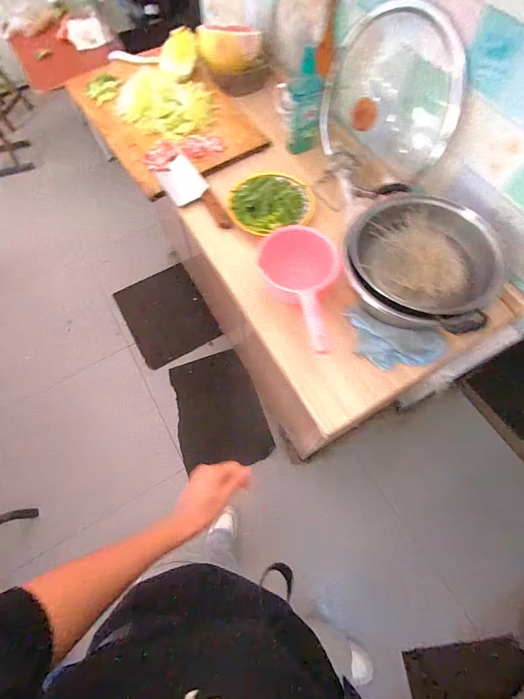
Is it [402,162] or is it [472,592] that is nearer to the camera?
[402,162]

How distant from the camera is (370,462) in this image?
1.340m

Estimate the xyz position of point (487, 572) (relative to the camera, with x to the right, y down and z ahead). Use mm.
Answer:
(780, 770, 1140)

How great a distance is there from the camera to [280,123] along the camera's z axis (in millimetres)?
896

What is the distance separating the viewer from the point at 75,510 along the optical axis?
1547mm

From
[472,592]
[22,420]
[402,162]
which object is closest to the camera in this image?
[402,162]

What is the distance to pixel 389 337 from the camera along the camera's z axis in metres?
0.627

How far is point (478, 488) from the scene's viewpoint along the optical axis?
129.4 centimetres

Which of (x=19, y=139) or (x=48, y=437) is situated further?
(x=19, y=139)

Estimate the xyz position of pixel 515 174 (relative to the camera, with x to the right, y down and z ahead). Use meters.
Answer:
(0.442, -0.304, 0.575)

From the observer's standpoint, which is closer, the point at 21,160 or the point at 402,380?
the point at 402,380

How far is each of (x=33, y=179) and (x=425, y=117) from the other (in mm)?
2001

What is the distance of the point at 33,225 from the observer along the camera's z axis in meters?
1.830

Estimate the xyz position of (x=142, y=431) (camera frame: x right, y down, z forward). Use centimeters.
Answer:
(-61.4, 42.1, 169.4)

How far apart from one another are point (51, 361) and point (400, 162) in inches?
72.82

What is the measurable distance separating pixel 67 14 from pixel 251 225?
5.737 ft

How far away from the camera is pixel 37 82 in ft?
4.798

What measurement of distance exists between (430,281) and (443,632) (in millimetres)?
1200

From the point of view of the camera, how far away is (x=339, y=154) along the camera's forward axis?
2.430 feet

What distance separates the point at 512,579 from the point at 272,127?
1.617m

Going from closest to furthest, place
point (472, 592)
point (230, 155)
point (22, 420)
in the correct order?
point (230, 155), point (472, 592), point (22, 420)

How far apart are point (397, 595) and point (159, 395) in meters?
1.170

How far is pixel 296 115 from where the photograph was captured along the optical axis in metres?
0.783
